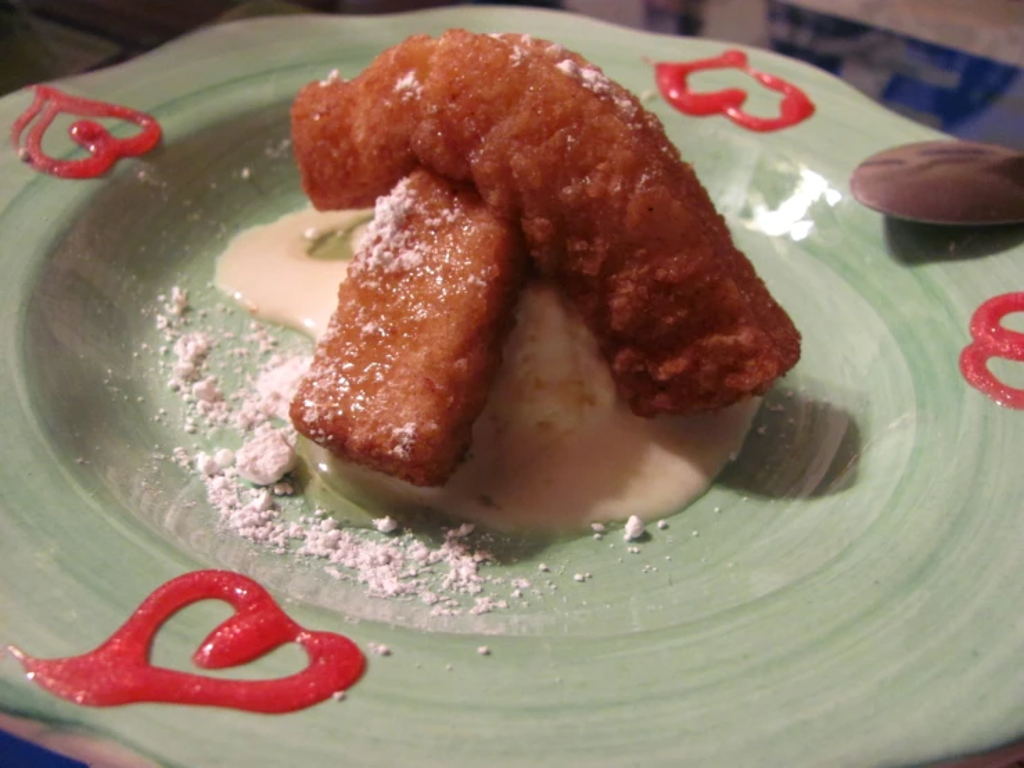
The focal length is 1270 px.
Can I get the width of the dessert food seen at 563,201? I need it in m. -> About 0.036 m
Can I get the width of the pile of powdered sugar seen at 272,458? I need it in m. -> About 0.038 m
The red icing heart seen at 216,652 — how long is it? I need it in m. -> About 0.053 m
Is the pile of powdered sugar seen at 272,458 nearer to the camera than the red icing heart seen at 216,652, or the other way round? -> The red icing heart
